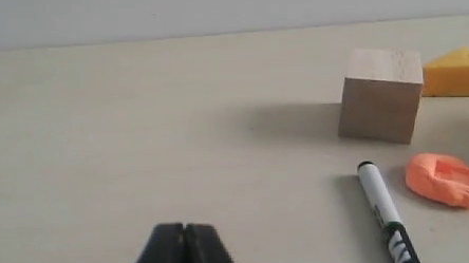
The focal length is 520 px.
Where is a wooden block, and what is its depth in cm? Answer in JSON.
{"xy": [383, 79], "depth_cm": 43.0}
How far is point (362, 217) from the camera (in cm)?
38.2
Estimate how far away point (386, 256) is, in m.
0.35
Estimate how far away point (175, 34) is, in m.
0.68
